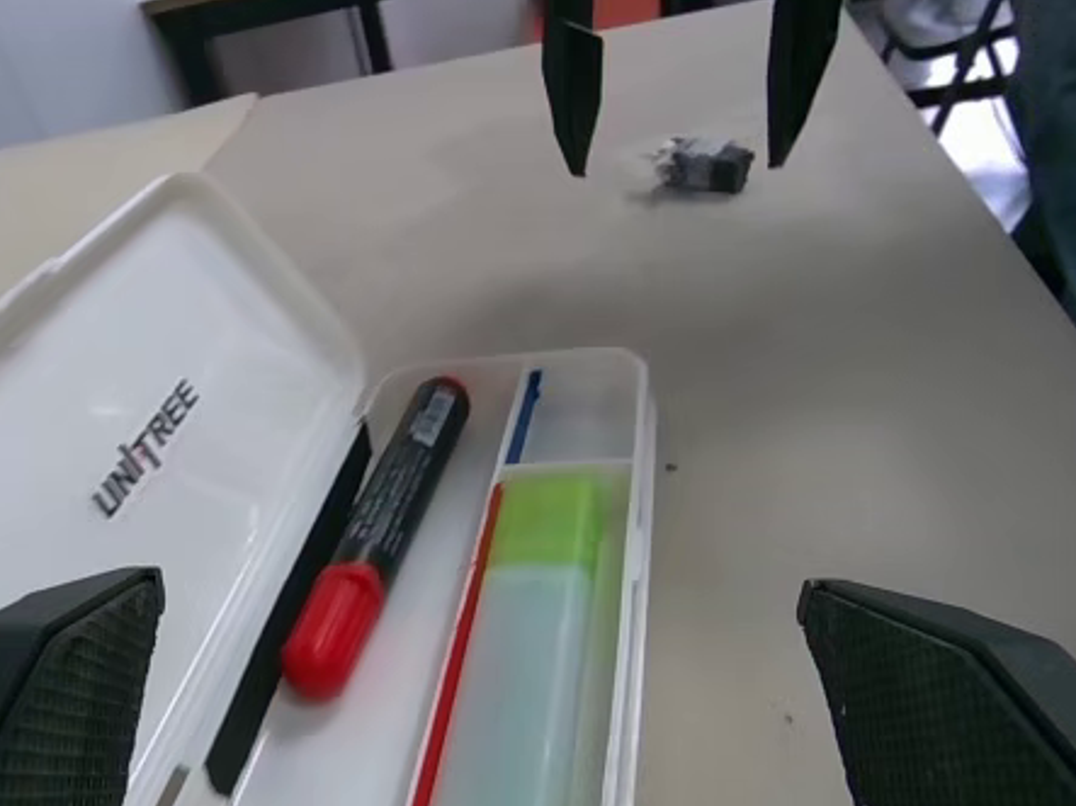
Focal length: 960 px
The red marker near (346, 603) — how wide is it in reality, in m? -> Maybe 0.016 meters.
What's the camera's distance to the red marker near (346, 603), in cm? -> The red marker near (346, 603) sits about 23.9 centimeters away.
